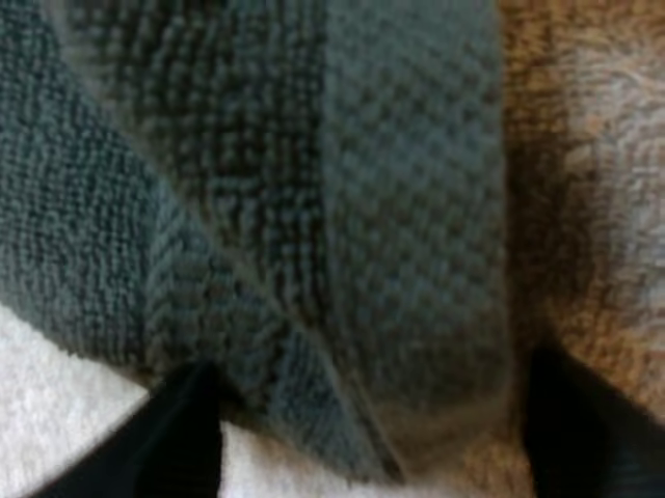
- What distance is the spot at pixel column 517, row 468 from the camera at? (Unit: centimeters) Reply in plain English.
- The range from the camera to the spot at pixel column 517, row 468 is 13.2 cm.
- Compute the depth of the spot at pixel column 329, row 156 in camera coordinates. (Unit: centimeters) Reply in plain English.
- The spot at pixel column 329, row 156 has a depth from the camera of 10.7 cm.
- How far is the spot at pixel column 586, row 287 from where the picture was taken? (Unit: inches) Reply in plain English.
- The range from the camera to the spot at pixel column 586, row 287 is 4.1 in.
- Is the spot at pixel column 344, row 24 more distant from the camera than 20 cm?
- Nope.
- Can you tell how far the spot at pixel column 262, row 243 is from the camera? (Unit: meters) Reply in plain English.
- The spot at pixel column 262, row 243 appears at a camera distance of 0.110 m.
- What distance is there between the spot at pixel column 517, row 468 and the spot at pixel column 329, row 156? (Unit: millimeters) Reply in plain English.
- distance from the spot at pixel column 517, row 468 to the spot at pixel column 329, row 156 is roughly 76 mm
